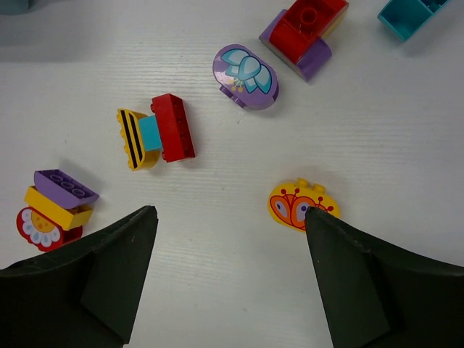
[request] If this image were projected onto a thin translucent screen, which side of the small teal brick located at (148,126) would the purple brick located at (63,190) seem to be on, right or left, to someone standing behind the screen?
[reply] Right
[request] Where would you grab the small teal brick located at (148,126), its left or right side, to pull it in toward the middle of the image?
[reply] Right
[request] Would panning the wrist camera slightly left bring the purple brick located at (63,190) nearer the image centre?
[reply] Yes
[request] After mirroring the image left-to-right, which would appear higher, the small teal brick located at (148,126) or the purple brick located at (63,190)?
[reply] The small teal brick
